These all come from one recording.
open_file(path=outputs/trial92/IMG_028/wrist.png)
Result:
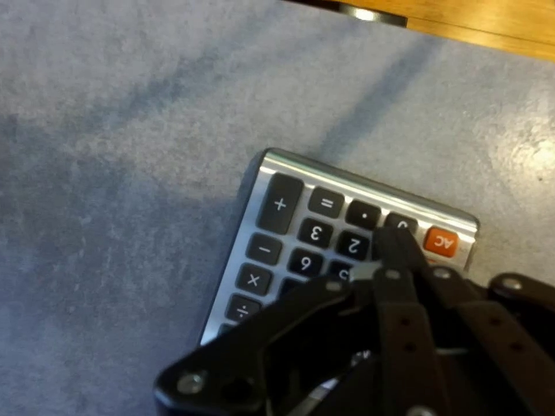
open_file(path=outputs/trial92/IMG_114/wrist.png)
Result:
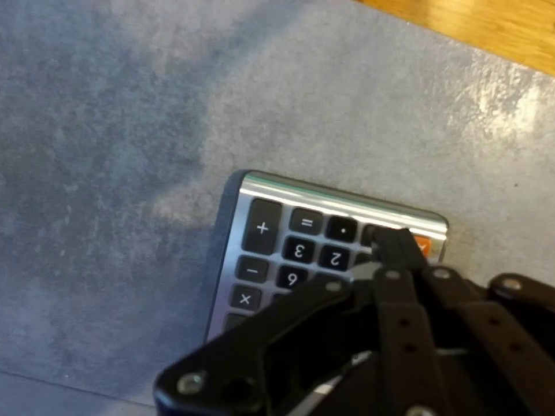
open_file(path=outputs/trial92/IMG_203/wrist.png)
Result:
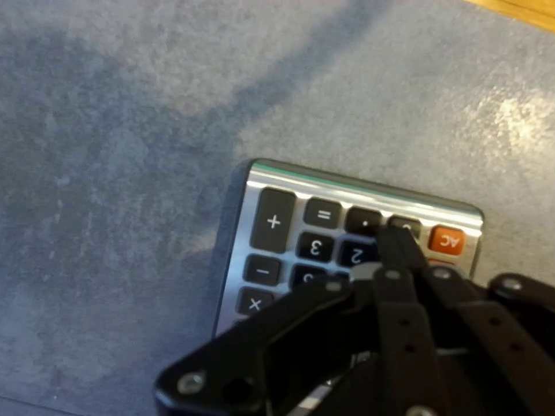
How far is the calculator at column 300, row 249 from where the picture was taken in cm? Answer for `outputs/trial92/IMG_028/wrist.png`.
approx. 18.6 cm

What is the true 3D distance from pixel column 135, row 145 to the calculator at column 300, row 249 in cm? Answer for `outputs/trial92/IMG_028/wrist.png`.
approx. 9.2 cm

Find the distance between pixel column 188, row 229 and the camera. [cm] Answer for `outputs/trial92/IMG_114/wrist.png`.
approx. 21.0 cm

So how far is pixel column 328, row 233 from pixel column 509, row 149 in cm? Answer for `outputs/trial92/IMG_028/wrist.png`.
approx. 9.3 cm

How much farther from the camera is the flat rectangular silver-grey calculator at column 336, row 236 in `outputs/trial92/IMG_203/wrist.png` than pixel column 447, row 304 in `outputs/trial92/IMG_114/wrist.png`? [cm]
6.7 cm

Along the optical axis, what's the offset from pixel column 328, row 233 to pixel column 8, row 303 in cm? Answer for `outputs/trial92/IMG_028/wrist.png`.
approx. 3.0 cm

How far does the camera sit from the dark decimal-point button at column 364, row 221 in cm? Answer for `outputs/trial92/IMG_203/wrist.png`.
approx. 17.2 cm

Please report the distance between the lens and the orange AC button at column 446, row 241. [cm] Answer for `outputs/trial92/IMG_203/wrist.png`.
approx. 17.2 cm

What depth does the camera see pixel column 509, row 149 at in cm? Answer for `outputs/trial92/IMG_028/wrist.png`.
approx. 18.8 cm

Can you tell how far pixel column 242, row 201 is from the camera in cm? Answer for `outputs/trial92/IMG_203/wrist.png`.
approx. 17.3 cm

